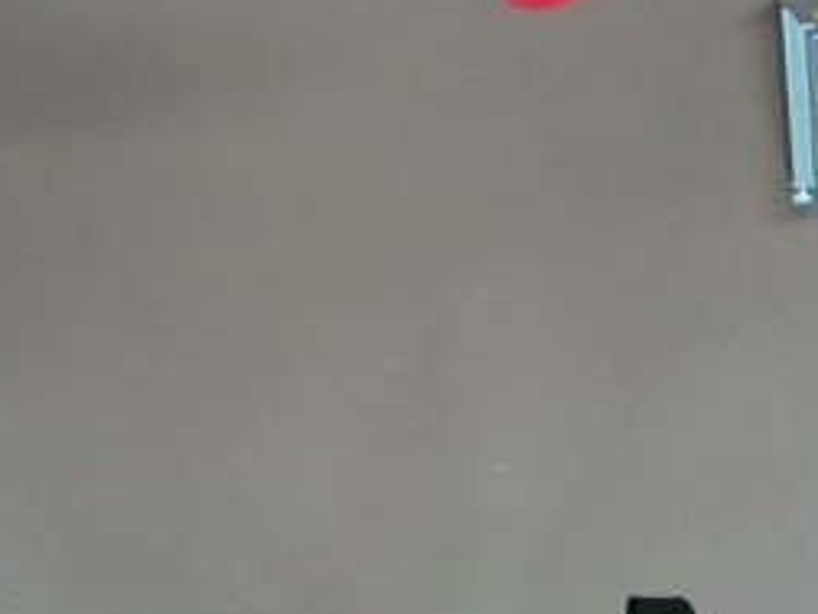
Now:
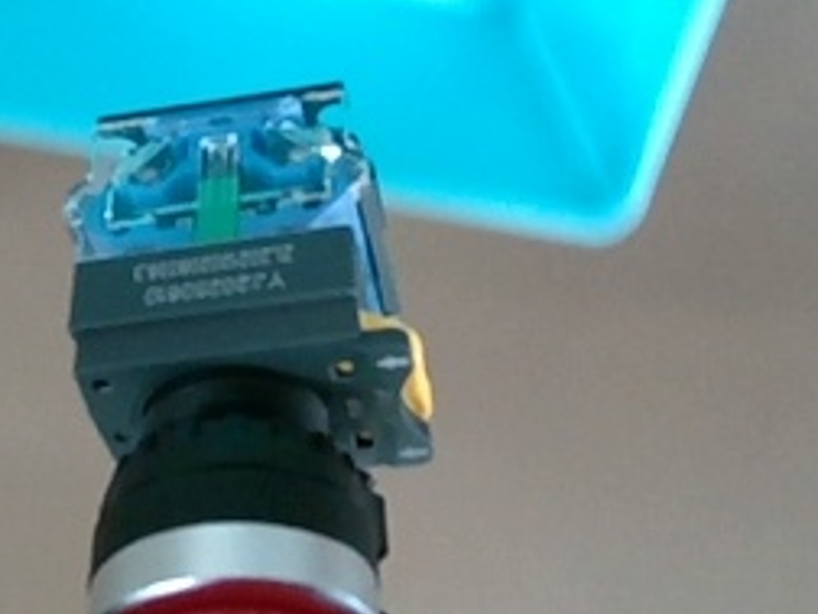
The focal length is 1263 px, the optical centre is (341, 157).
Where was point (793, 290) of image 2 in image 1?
out of view
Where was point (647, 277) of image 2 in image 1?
out of view
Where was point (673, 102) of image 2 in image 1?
out of view
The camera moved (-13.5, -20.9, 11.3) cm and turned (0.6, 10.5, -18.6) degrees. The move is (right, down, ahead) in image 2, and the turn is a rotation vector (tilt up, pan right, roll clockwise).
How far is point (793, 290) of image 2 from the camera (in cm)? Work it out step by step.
Match in image 1: out of view, so can't triangulate
Depth by eye ≈ 30.3 cm
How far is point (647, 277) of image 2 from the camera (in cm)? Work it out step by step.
Match in image 1: out of view, so can't triangulate
Depth by eye ≈ 29.9 cm
